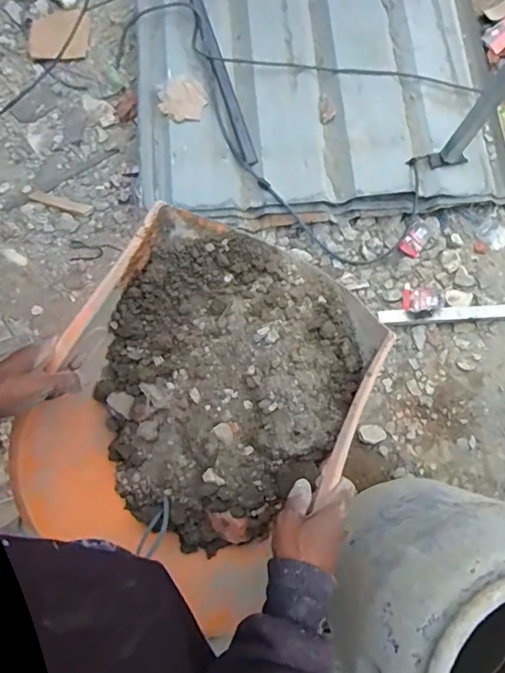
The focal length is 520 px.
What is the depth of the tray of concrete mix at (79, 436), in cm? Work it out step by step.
Edge pixels: (232, 228), (47, 537)
Physical size ≈ 40.3 cm
Size in pixels = √((232 - 47)² + (537 - 228)²) = 360 px
Distance = focal length × physical size / size in pixels = 520 × 40.3 / 360 = 58.2 cm
